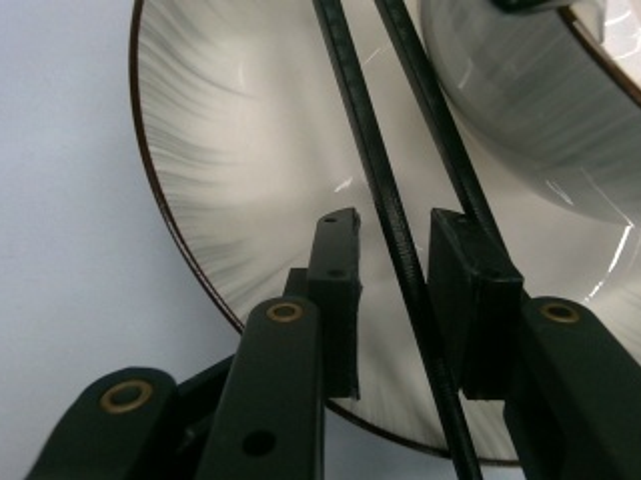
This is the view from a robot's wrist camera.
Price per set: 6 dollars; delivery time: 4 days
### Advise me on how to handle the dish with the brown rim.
Hold it gently by the rim and keep it level, since it looks breakable and has things resting on it.

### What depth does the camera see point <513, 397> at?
~7.2 cm

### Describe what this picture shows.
A black two-jawed gripper is positioned around one of two thin dark sticks lying across a glossy whitish dish with a brown rim, with another similar dish at the upper right.

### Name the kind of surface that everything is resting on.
A plain, pale bluish-white surface

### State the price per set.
6 dollars

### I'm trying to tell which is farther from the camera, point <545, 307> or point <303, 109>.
point <303, 109>

